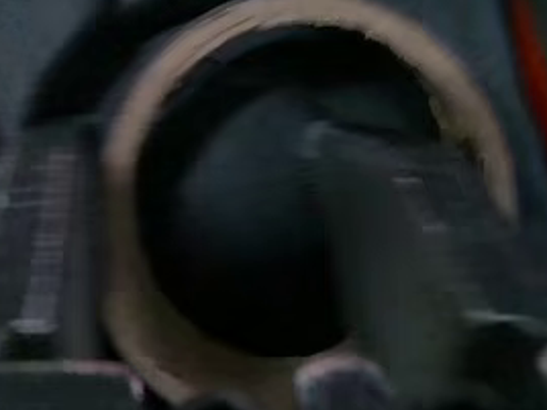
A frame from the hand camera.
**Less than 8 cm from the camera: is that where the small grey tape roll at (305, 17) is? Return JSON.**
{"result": false}

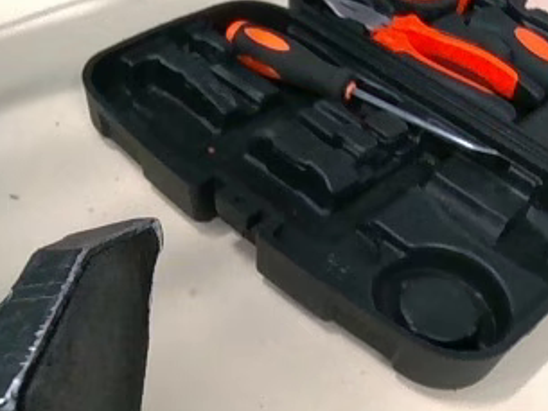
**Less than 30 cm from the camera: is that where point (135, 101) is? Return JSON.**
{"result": false}

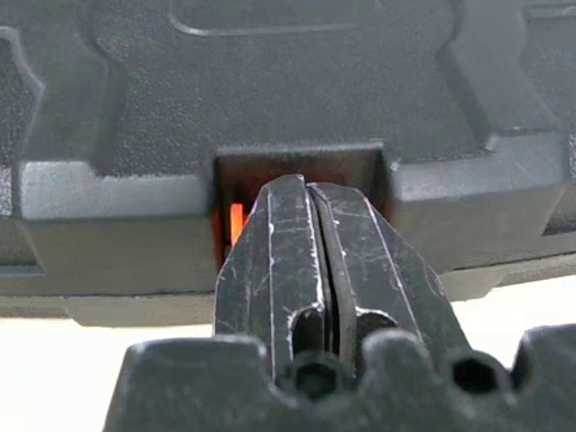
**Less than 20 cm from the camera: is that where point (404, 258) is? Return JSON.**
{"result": true}

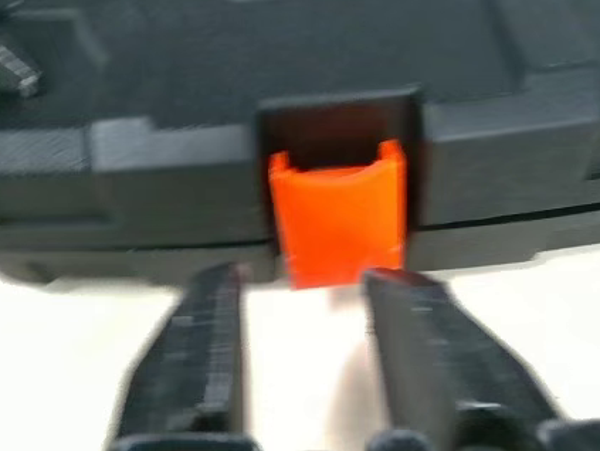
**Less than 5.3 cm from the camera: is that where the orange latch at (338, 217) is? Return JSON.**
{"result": false}

